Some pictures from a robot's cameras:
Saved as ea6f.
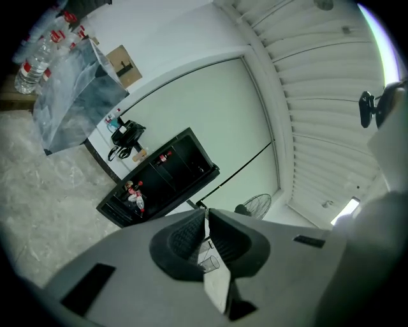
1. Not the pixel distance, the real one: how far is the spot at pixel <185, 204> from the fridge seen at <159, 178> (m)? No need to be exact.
0.9 m
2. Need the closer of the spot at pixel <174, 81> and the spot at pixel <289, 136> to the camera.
the spot at pixel <174, 81>
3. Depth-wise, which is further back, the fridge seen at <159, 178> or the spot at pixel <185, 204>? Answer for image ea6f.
the spot at pixel <185, 204>
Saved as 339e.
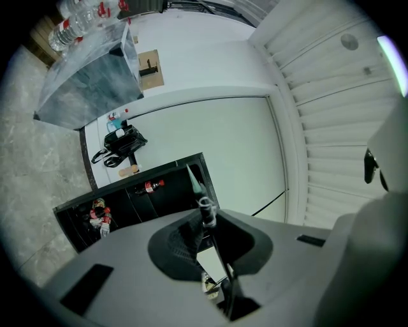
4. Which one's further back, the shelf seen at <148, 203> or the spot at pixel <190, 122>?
the spot at pixel <190, 122>
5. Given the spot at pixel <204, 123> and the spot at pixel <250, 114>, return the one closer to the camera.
the spot at pixel <204, 123>
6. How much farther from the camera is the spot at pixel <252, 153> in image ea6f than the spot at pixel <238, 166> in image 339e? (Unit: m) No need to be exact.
0.6 m
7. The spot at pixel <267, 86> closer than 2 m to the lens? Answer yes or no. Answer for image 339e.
yes
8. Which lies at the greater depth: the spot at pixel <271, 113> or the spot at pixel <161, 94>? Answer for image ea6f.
the spot at pixel <271, 113>
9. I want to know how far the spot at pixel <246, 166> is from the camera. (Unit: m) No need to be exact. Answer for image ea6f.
1.8 m
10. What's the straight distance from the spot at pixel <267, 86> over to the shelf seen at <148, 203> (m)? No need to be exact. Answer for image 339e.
2.1 m
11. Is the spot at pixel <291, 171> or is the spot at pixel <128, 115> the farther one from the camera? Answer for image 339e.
the spot at pixel <291, 171>
